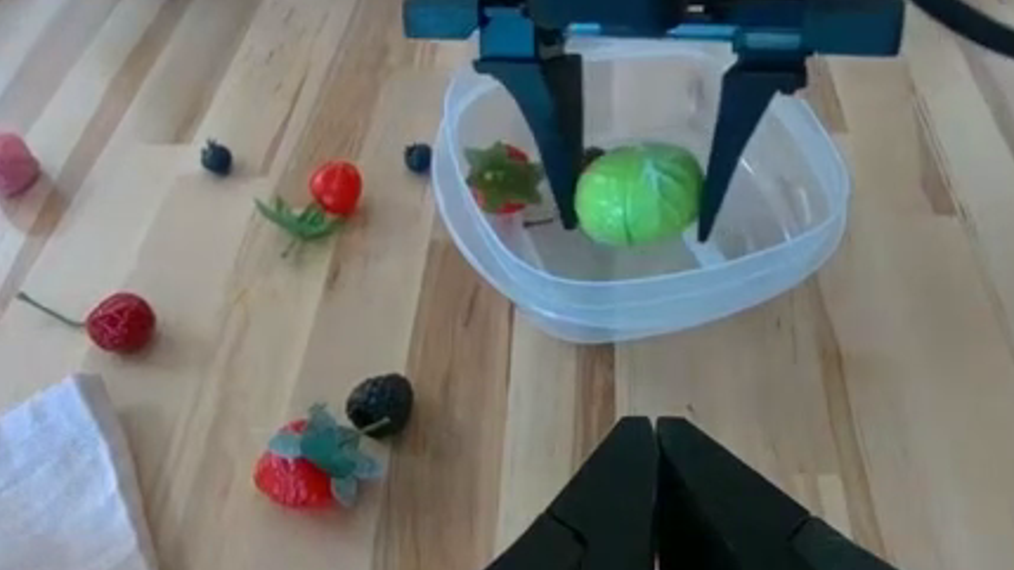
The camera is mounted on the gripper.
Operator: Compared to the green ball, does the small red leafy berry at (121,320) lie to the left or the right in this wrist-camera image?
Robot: left
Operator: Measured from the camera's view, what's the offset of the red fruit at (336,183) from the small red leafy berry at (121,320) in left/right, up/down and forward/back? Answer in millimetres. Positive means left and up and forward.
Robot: -72, 65, 51
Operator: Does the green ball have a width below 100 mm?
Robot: Yes.
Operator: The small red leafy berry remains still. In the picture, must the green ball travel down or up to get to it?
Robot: down
